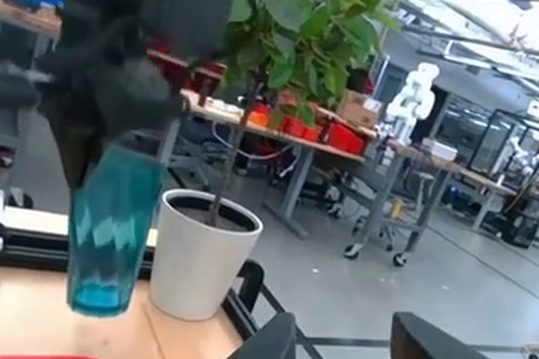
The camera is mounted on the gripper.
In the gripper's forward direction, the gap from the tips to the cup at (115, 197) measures 33.2 cm.
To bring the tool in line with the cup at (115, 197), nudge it left.
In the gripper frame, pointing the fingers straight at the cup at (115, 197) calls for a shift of 17.3 cm to the left and 5.7 cm down.
